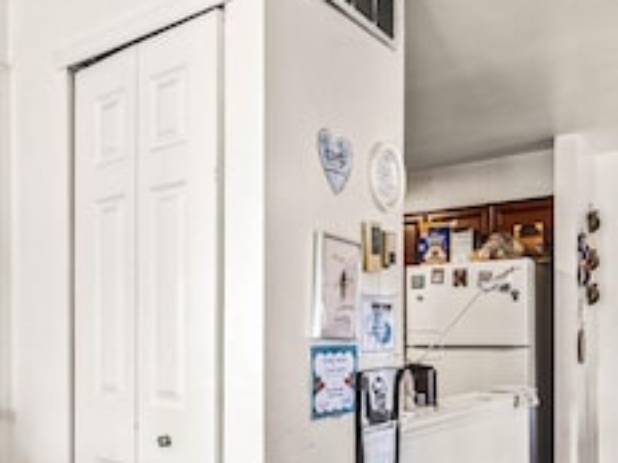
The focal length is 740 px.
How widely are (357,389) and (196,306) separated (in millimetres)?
593

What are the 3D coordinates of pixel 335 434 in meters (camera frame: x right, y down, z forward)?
(0.07, 0.60, 2.16)

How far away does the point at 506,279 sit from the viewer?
5110 mm

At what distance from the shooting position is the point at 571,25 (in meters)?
3.54

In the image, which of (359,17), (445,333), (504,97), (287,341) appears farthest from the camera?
(445,333)

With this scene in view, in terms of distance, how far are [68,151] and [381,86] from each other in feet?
3.43

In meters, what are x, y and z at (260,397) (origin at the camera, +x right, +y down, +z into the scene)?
(-0.13, 0.42, 1.85)

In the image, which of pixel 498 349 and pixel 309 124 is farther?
pixel 498 349

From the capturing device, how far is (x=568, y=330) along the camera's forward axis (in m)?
5.09

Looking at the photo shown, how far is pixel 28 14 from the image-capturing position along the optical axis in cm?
250

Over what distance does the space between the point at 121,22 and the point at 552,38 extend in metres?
2.13

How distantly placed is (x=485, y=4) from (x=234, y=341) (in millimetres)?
1954

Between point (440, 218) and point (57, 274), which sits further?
point (440, 218)

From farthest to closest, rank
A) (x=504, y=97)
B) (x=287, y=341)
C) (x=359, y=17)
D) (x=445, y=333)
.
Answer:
(x=445, y=333)
(x=504, y=97)
(x=359, y=17)
(x=287, y=341)

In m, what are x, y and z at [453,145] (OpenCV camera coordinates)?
(0.89, -0.52, 5.34)

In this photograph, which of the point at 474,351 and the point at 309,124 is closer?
the point at 309,124

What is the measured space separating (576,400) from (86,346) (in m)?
3.77

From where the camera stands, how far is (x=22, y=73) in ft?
8.14

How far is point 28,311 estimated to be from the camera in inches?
93.0

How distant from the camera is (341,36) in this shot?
2.39 m

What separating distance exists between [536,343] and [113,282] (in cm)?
372

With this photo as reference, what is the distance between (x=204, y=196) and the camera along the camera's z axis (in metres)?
2.02

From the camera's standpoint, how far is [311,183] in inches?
84.7
